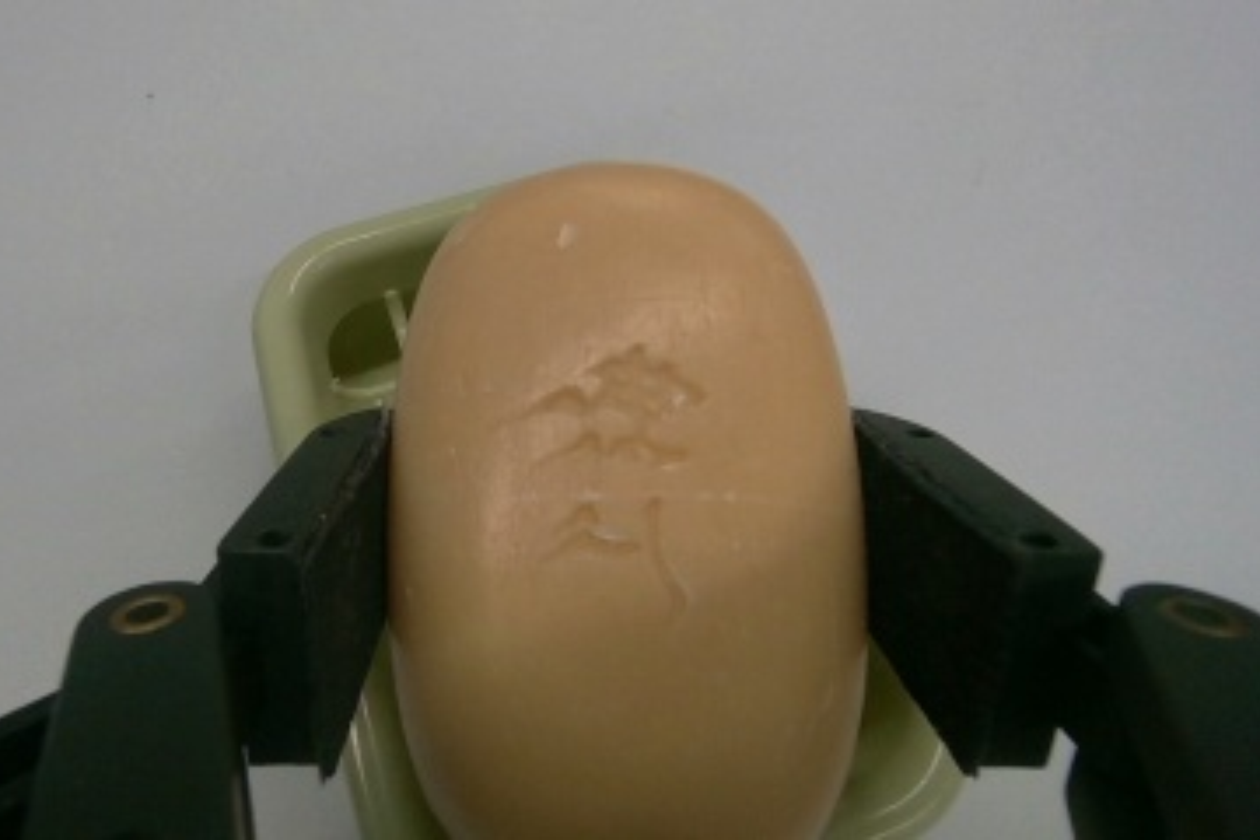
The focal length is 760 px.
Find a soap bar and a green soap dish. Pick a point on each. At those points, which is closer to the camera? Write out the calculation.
Soap bar: pixel (624, 547), depth ≈ 7.6 cm
Green soap dish: pixel (337, 299), depth ≈ 14.2 cm
Compare the depths: 7.6 < 14.2
Closer to the camera: soap bar
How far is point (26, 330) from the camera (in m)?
0.171
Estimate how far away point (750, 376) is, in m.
0.082
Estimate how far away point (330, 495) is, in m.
0.077
